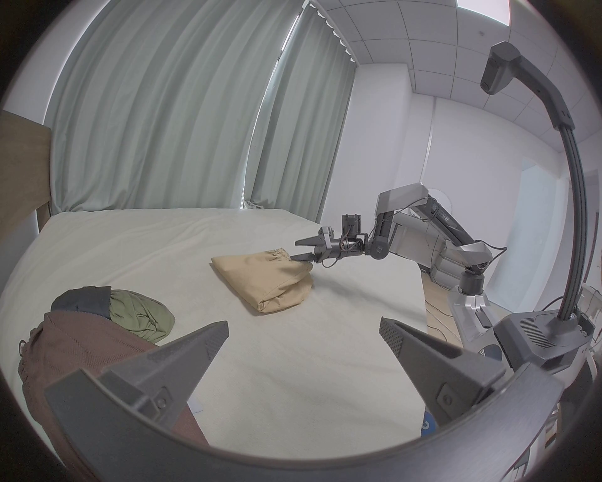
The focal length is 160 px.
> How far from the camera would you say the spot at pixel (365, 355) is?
1.0 feet.
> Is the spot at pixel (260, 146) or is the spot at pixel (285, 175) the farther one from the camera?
The spot at pixel (285, 175).
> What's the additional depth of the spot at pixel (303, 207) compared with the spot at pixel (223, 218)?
3.7 feet.
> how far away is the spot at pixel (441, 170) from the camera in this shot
6.5 feet.
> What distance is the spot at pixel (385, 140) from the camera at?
6.0 feet.
